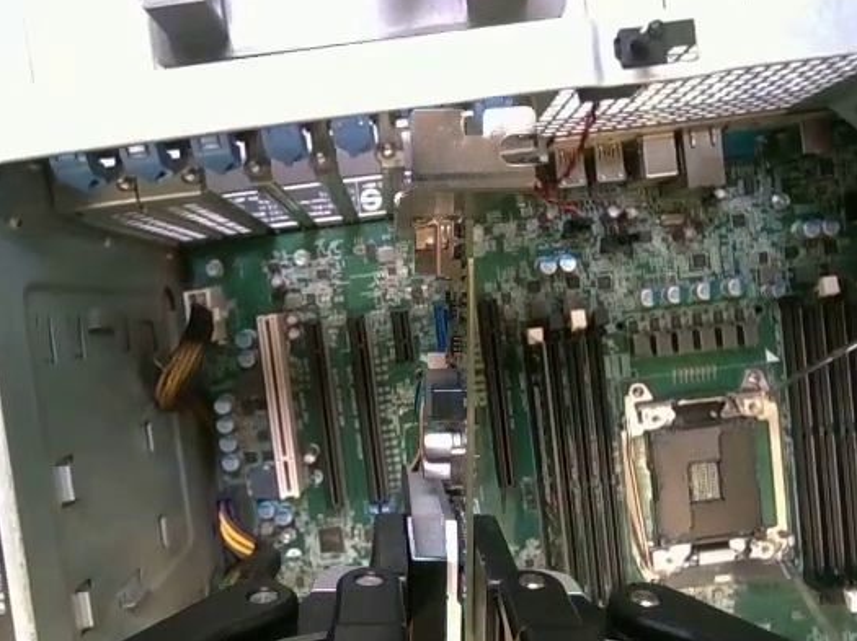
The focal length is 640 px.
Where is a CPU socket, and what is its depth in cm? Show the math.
Position in the image: (709, 486)
Edges: (697, 398), (715, 563)
Apparent size = √((715 − 697)² + (563 − 398)²) = 166 px
Actual size ≈ 8.0 cm
Distance from the camera = focal length × actual size / apparent size = 640 × 8.0 / 166 = 30.8 cm
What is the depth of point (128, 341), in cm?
24.5
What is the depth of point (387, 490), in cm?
30.8
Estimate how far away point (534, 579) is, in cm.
11.0
